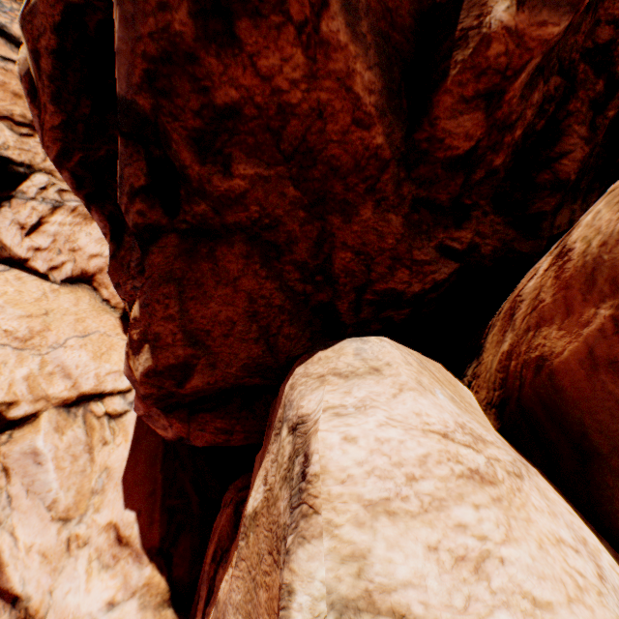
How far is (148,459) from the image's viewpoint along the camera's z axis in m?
9.52

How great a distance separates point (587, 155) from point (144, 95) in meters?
5.98

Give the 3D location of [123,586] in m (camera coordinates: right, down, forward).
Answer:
(-4.39, 6.53, 7.29)

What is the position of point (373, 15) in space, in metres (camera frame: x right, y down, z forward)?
(0.61, -2.78, 2.93)

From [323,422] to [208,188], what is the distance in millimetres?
2887

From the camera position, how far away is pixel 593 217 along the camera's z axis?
2.32 meters

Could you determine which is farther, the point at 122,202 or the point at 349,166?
the point at 122,202

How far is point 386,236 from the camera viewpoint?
4.31 m

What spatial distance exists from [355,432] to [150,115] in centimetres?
359

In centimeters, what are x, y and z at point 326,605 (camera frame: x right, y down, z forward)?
(8, 135, 141)

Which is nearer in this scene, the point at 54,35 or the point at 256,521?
the point at 256,521

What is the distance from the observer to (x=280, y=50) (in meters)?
2.71

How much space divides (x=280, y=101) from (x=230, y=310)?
2.65 meters

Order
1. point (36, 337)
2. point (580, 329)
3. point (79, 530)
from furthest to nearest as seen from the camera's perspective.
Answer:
point (36, 337), point (79, 530), point (580, 329)

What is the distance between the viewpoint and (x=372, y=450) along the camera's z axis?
1914 mm

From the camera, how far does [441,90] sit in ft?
10.9

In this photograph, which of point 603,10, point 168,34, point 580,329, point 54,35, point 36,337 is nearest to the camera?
point 580,329

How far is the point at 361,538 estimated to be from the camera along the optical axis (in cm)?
158

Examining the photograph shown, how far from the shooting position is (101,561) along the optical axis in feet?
25.5

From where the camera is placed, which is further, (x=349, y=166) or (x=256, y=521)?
(x=349, y=166)

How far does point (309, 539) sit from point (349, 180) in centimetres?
349

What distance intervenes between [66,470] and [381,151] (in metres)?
12.6

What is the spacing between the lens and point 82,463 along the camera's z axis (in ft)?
33.0
